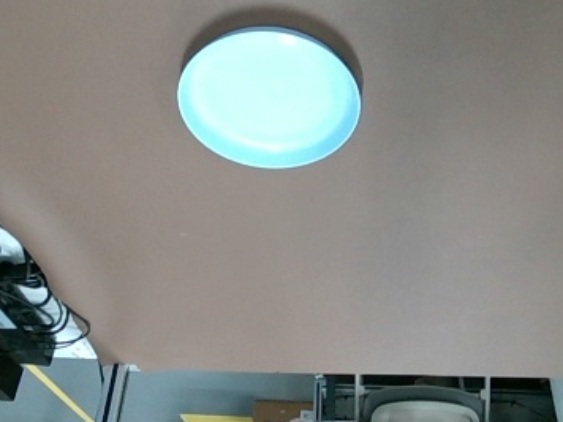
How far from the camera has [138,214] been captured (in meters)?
0.82

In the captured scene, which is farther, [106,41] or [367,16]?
[106,41]

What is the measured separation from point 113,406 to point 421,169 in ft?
2.70

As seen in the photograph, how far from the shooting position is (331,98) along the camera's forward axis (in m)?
0.63

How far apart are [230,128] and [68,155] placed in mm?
209

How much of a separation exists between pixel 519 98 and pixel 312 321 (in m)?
0.55

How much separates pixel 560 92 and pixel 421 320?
1.642 ft

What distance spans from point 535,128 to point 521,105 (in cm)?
4.1

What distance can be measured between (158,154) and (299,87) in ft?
0.65

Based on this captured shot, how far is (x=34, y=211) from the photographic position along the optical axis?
82.9 centimetres

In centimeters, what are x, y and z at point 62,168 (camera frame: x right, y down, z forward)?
(-27.1, -5.2, 75.5)

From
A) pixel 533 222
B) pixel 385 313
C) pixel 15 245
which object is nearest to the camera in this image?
pixel 533 222

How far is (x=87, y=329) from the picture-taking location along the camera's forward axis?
1109mm

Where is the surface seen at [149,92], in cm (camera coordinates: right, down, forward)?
(-13.8, -12.3, 64.7)

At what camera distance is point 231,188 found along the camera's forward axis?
2.518 ft

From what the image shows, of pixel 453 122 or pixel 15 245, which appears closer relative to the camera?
pixel 453 122

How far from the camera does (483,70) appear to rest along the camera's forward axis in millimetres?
601

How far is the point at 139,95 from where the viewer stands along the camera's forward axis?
65.2 centimetres

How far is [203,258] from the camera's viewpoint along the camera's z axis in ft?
2.96

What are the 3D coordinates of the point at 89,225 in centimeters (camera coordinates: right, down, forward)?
(-26.8, 2.0, 85.0)

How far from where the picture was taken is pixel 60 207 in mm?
819

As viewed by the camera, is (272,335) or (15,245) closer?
(15,245)

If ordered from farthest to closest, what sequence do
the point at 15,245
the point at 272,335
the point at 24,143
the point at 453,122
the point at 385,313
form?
the point at 272,335 → the point at 385,313 → the point at 15,245 → the point at 24,143 → the point at 453,122
